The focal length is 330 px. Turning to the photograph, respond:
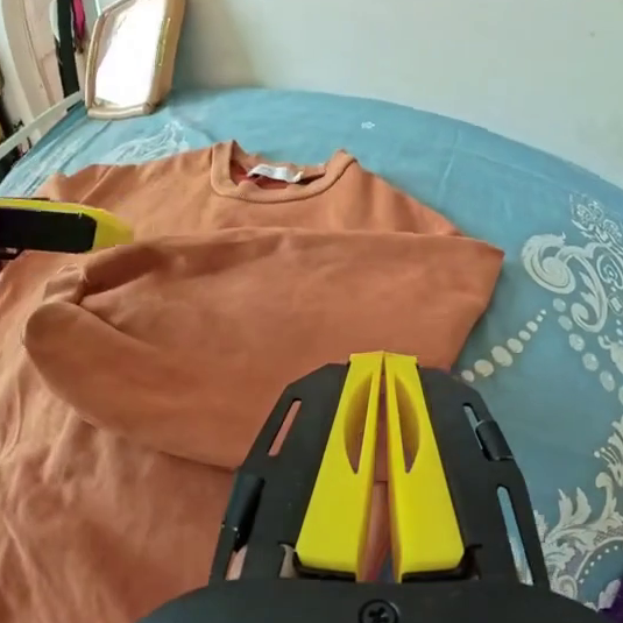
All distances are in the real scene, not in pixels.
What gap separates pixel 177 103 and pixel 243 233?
2.008ft

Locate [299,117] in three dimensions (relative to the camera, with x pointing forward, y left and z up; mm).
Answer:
(522, 33, 333)

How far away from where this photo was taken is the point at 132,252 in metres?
0.284

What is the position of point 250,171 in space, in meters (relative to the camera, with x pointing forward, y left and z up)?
(0.402, 0.081, 0.176)

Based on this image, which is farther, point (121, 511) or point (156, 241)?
point (156, 241)

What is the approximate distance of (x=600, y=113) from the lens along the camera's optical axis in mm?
352

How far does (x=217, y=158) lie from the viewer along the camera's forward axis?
0.422 meters

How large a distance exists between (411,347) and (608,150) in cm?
55.6

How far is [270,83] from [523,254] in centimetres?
65.4

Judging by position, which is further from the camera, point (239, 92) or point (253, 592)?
point (239, 92)

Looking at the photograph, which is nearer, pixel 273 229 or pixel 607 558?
pixel 607 558

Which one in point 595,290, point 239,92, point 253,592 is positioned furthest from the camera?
point 239,92

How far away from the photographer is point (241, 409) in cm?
22.0

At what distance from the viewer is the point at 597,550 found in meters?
0.123

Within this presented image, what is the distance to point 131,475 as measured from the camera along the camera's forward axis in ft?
0.648

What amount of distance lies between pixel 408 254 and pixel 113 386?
0.259m

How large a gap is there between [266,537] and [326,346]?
186mm

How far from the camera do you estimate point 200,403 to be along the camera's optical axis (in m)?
0.225

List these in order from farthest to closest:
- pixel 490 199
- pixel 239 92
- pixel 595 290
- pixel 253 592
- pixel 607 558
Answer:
pixel 239 92 → pixel 490 199 → pixel 595 290 → pixel 607 558 → pixel 253 592

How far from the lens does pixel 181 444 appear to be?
0.207 m

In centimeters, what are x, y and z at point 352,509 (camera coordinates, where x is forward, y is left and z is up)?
(6.1, -0.7, -4.2)

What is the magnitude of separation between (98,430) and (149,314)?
10.4 centimetres

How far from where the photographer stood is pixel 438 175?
0.385 metres
